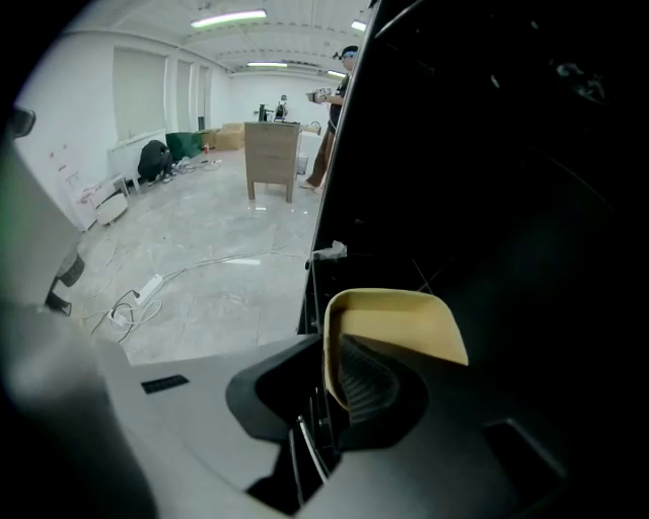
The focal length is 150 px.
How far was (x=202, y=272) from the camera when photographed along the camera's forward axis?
79.4cm

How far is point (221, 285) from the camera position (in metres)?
0.78

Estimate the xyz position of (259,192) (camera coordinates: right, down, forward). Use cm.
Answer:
(-78.1, -75.7, 156.1)

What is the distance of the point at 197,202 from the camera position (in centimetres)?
125.5

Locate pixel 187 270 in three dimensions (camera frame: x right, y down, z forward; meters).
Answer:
(-0.898, 0.068, 0.772)

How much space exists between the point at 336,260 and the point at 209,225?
4.304ft

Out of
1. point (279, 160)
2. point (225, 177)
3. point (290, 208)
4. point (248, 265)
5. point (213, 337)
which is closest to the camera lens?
point (213, 337)

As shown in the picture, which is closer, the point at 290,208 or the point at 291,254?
the point at 291,254

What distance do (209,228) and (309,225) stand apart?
2.753ft

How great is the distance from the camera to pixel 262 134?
0.99 meters

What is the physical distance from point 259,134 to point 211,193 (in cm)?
90.7

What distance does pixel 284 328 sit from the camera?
71.1cm

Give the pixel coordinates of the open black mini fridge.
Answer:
[487,153]

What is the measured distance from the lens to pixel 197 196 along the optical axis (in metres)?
1.33

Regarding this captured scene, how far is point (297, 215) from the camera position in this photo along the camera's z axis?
1381 mm

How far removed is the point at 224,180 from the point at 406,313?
7.724ft

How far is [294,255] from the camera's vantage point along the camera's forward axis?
1.05 metres

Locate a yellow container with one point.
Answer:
(390, 320)

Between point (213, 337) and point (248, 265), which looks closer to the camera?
point (213, 337)
